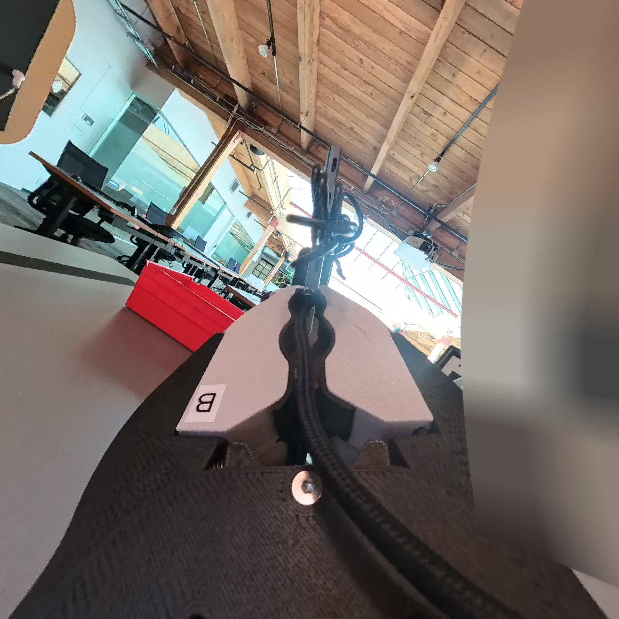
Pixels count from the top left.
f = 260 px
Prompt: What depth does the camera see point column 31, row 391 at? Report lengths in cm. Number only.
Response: 22.5

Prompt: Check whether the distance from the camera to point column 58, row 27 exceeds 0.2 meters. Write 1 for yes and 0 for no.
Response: 1

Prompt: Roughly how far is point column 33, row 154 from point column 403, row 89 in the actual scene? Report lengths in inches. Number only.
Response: 132.2

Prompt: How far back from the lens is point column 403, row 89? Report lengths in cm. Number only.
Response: 275.3

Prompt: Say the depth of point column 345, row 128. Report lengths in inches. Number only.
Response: 147.7

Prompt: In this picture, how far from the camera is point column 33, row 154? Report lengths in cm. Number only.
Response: 191.1

